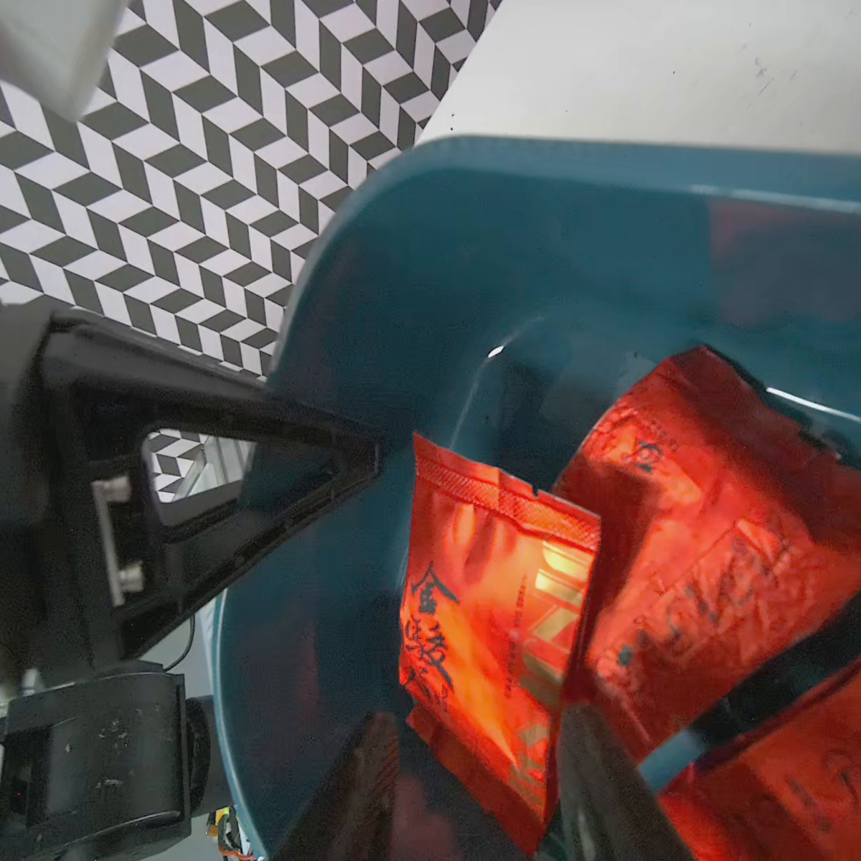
What's the lateral misalignment of the red tea packet at x=504, y=545 relative to the jaws?
right: 0.013 m
How should the TCP move vertically in its camera image, up or down, to point straight at the red tea packet at x=504, y=545?
up
What advance is still needed to bring the fingertips level with the red tea packet at x=504, y=545?
0.033 m
